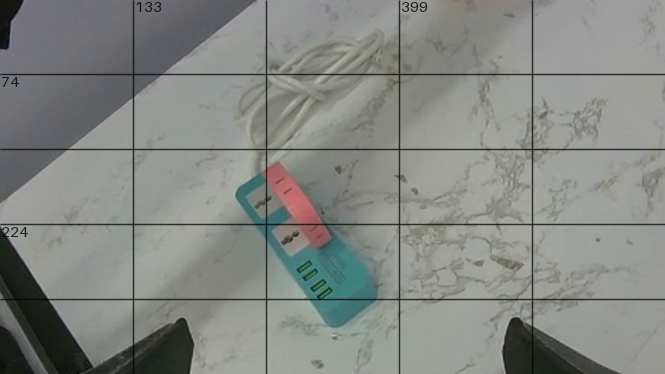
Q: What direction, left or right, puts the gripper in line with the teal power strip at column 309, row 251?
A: left
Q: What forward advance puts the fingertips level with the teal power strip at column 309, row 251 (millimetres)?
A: 213 millimetres
